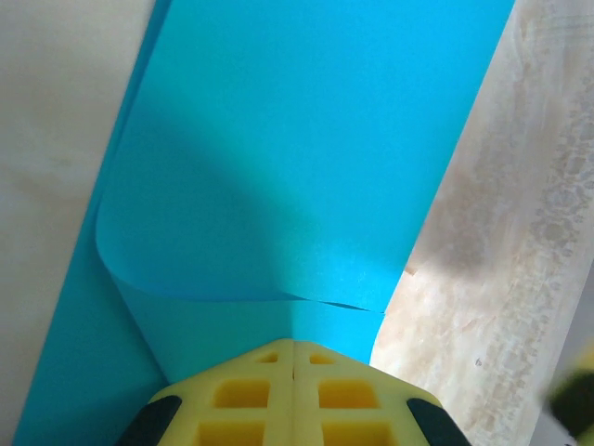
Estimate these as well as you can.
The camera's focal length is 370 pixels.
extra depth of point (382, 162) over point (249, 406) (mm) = 28
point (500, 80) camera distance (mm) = 146
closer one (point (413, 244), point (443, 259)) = point (413, 244)
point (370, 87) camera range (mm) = 91
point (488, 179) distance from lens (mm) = 163
